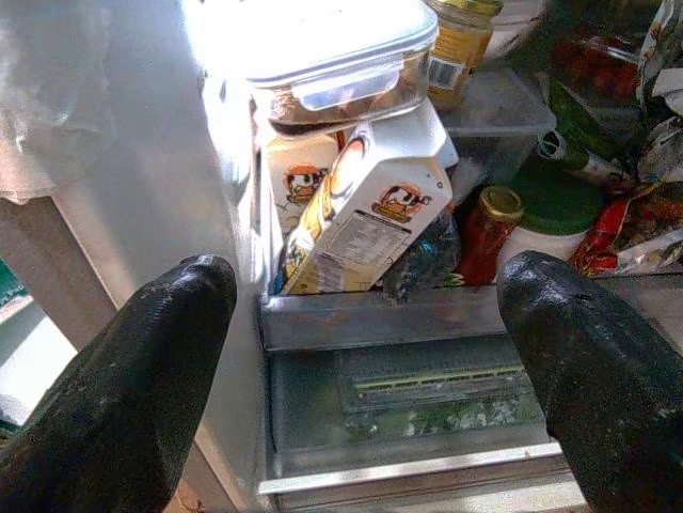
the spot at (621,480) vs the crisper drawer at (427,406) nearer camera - the spot at (621,480)
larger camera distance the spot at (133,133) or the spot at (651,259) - the spot at (651,259)
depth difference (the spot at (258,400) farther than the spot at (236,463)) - 9.1 centimetres
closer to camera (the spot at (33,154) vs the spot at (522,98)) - the spot at (33,154)
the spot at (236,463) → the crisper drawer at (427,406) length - 21.6 centimetres
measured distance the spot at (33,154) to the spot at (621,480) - 13.1 centimetres
